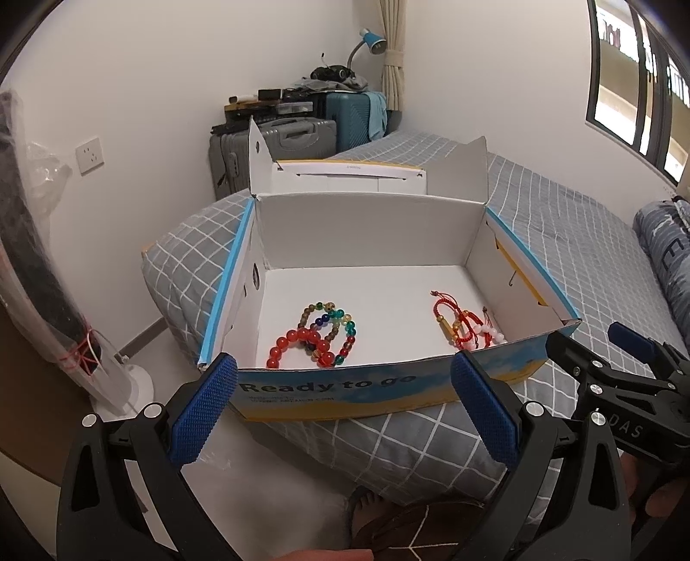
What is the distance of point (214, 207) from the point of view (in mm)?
513

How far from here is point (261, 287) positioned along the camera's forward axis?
0.343 metres

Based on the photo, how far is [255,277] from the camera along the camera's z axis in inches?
12.29

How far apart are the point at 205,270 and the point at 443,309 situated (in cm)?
35.9

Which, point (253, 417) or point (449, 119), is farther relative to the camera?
point (449, 119)

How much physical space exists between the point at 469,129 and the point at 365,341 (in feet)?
4.217

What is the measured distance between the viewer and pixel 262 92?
75.2 centimetres

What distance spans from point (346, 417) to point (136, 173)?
899 millimetres

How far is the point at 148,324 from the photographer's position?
2.807 feet

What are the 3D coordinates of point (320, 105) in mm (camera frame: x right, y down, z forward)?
(-95, -736, 920)

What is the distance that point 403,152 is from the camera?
978mm

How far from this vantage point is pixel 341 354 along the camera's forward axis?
283 millimetres

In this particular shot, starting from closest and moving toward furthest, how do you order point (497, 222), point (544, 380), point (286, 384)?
point (286, 384), point (544, 380), point (497, 222)

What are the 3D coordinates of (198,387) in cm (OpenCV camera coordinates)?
(-5.2, 3.7, 7.9)

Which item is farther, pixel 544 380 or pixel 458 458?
pixel 544 380

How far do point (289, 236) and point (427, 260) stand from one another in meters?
0.216

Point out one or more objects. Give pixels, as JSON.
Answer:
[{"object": "slipper", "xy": [354, 500]}, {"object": "wrapped fan", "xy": [65, 310]}]

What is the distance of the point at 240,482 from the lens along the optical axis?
0.568 metres
